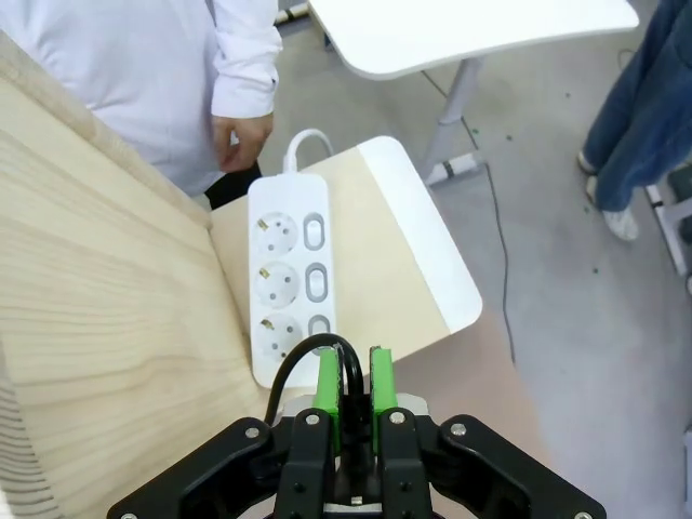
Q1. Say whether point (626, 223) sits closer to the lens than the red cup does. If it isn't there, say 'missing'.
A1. missing

